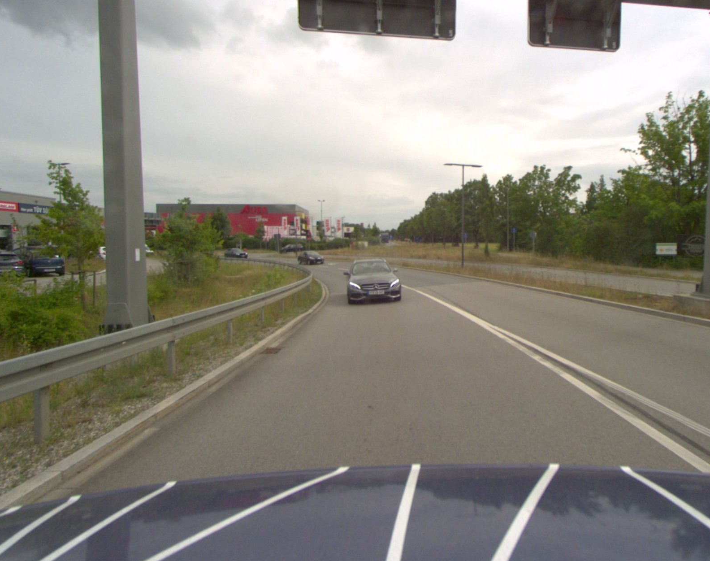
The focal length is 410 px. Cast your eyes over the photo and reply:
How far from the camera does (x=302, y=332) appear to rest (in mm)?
9899

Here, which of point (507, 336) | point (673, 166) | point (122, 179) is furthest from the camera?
point (673, 166)

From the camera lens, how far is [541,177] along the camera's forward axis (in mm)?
34662

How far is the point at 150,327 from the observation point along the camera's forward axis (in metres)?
8.03

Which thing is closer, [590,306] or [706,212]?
[706,212]

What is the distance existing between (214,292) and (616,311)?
24894 millimetres

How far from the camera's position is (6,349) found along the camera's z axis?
14.6 meters

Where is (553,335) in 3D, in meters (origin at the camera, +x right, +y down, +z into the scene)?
(3.89, 1.08, 7.46)

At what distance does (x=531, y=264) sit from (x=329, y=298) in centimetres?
1753

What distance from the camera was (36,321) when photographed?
15566 mm

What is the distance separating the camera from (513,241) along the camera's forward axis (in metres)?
49.5

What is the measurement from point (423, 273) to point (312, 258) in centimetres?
2144

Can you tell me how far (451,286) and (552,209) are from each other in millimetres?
21327

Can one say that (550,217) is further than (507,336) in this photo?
Yes

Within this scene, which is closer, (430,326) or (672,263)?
(430,326)

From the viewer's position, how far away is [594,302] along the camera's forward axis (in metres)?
10.5

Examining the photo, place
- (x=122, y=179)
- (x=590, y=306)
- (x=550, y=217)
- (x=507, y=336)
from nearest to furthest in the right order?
(x=122, y=179), (x=507, y=336), (x=590, y=306), (x=550, y=217)

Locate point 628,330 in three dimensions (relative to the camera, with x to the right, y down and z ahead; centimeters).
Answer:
(538, 99, 730)

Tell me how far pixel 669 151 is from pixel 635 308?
16.7 meters

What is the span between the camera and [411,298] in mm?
15081

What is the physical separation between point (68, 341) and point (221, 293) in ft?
45.2

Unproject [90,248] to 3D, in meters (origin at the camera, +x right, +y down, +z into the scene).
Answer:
(-10.44, -1.36, 18.44)

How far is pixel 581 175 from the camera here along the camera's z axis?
35.1 m
